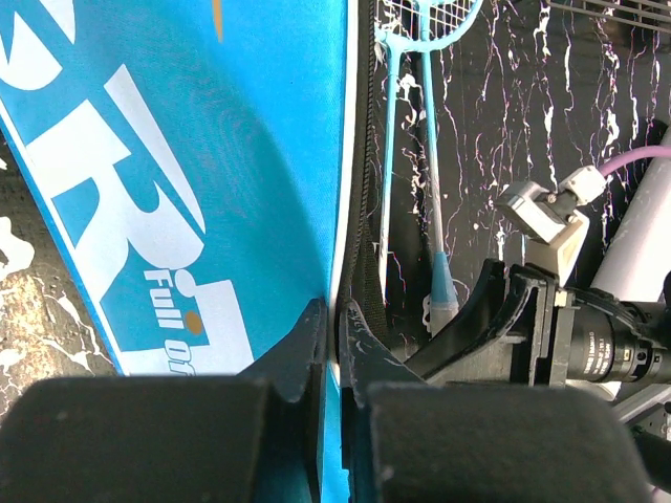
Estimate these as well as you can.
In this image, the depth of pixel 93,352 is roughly 0.25 m.
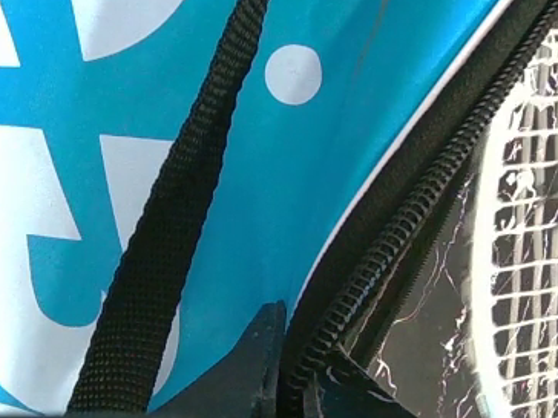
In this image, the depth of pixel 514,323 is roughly 0.37 m.
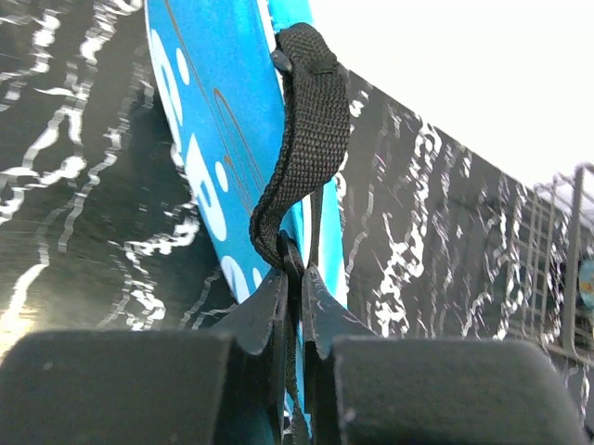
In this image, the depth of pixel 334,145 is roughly 0.11 m.
